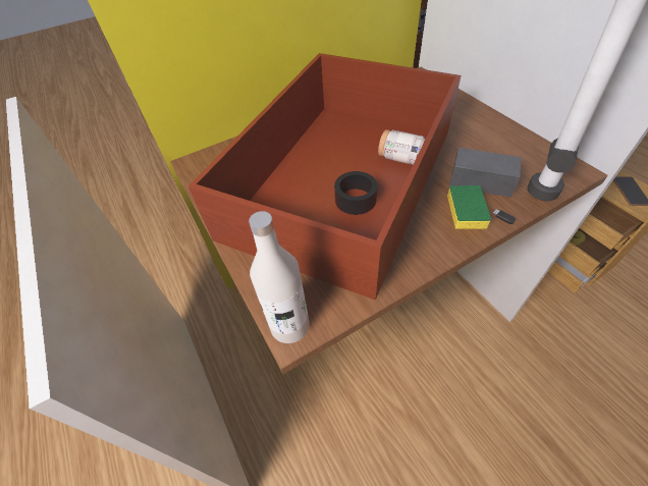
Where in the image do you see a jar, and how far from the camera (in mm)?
(400, 146), 946 mm

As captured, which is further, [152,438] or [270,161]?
[270,161]

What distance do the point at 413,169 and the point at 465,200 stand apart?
20.3cm

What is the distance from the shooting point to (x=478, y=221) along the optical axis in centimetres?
82.6

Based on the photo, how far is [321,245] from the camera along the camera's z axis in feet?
2.25

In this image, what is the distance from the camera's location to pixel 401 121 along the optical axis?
110.1cm

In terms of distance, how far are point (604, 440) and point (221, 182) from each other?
146.1 centimetres

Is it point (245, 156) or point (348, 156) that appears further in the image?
point (348, 156)

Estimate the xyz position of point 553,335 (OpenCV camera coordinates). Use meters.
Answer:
(0.907, 0.366, 1.477)

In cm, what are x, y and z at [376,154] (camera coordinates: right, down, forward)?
(14.4, -24.4, 102.9)

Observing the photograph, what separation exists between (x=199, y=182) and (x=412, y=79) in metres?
0.63

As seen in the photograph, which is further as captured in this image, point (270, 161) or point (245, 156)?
point (270, 161)

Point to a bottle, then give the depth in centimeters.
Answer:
(277, 282), 54.9 centimeters

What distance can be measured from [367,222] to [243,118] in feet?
1.89

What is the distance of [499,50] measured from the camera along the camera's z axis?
103.7 centimetres

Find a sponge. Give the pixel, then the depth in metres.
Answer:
(469, 207), 0.844 metres

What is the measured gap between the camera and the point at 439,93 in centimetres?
99.0

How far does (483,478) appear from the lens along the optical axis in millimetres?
1194

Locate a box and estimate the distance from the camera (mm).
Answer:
(486, 171), 870 mm

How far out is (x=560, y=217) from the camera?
110.1cm

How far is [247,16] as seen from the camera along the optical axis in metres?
0.98
